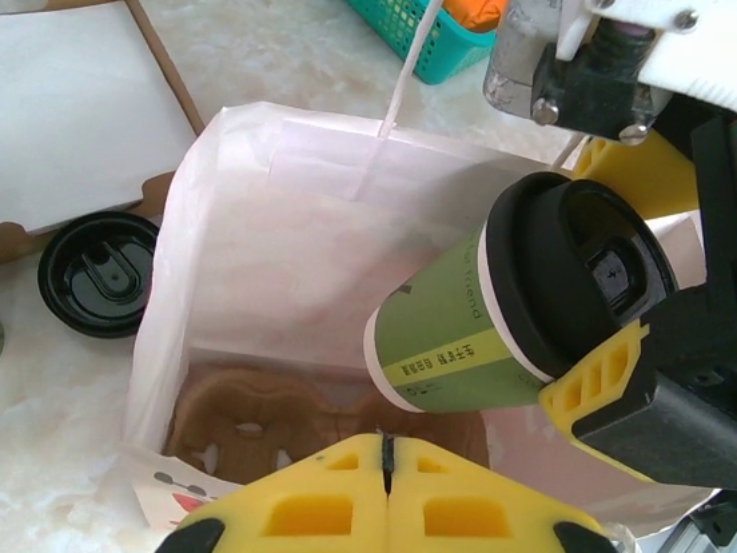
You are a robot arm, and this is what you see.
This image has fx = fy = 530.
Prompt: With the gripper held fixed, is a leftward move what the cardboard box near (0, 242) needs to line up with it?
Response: No.

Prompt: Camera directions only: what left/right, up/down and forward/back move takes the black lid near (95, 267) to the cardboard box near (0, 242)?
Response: Left by 53 mm, up by 17 mm, back by 23 mm.

